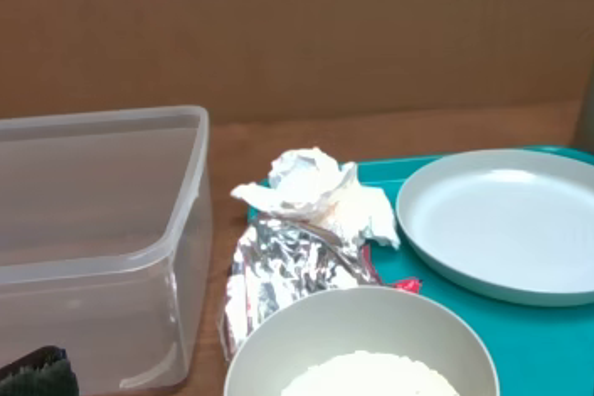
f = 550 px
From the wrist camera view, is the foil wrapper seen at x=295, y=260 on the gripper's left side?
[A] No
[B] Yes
[B]
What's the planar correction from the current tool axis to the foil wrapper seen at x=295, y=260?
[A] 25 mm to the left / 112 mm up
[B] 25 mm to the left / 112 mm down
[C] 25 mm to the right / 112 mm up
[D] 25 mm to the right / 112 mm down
[B]
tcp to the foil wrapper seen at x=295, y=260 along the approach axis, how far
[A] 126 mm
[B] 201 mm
[B]
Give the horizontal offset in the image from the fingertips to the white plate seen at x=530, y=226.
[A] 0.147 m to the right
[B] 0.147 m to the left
[A]
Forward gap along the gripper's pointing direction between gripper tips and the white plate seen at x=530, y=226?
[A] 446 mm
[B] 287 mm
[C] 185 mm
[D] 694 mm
[B]
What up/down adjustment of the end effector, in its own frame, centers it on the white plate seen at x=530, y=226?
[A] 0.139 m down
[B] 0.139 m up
[A]
